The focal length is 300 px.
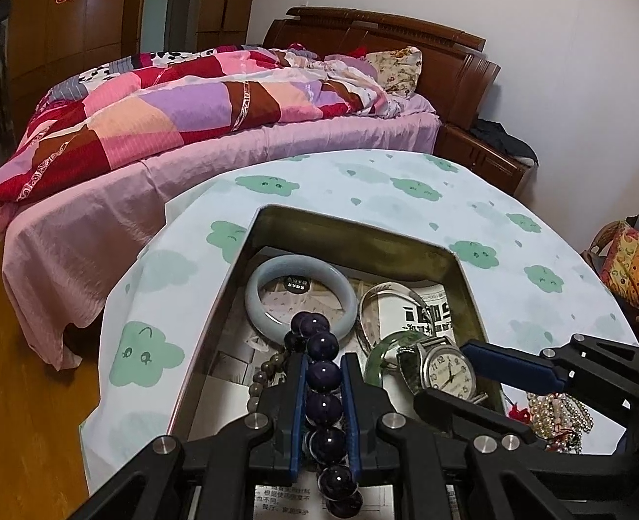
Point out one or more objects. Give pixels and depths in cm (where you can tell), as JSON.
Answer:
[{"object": "patchwork quilt", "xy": [160, 112], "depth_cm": 63.1}, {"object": "dark purple bead bracelet", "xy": [324, 402]}, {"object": "silver wristwatch", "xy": [447, 370], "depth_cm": 12.7}, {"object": "silver bangle", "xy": [374, 299]}, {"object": "pale jade bangle", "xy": [259, 311]}, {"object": "green bangle", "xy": [378, 353]}]

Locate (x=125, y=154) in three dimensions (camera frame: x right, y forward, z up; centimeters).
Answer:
(-45.9, 57.8, 26.1)

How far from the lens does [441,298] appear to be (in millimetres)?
216

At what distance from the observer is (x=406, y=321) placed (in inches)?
8.19

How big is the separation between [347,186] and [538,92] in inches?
70.74

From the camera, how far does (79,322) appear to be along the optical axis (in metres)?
0.590

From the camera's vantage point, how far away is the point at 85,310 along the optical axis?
59.2 centimetres

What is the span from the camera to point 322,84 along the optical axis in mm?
1123

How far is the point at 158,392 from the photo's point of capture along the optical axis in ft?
0.439

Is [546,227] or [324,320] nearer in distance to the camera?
[324,320]

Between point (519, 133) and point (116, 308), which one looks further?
point (519, 133)

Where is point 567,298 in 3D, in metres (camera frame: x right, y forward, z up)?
(0.298, 0.270, -0.038)

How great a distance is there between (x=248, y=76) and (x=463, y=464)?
1185 millimetres

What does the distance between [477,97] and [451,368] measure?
1.797 metres

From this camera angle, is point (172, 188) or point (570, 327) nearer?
point (570, 327)

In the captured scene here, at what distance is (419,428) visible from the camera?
0.229 ft

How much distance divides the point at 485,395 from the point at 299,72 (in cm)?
138.1

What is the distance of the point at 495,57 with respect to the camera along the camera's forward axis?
1.305m
